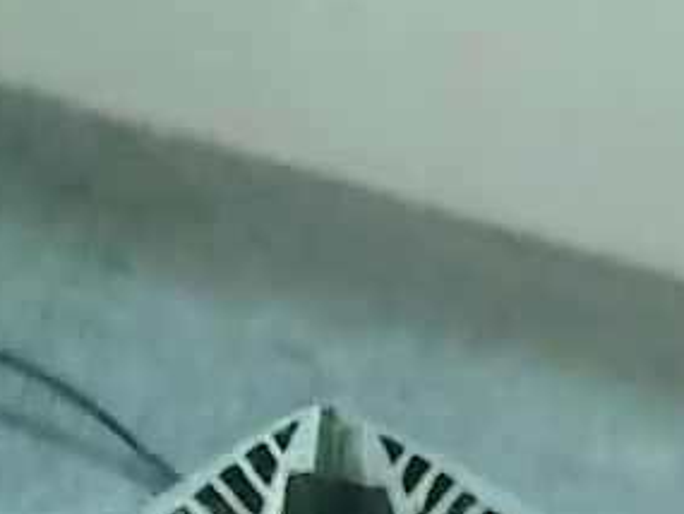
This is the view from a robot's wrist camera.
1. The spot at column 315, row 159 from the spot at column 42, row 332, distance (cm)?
20.0
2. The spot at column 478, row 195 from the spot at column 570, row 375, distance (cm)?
12.7
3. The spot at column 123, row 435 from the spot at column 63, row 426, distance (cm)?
1.8
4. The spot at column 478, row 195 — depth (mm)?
550
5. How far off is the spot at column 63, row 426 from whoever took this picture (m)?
0.341
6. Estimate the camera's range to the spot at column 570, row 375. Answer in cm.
45.7
